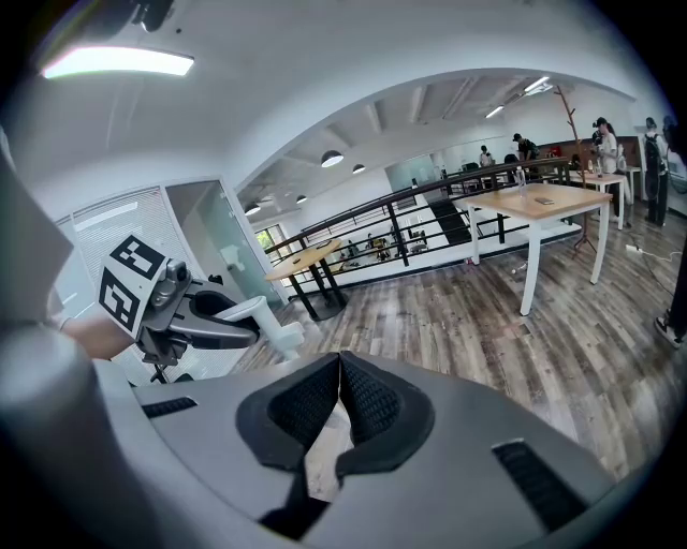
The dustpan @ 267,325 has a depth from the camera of 18 centimetres.
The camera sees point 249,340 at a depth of 17 centimetres.
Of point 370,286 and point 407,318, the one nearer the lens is point 407,318.
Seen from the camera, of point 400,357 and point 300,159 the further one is point 300,159.
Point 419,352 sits 102 centimetres from the camera.
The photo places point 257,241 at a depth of 245 centimetres.
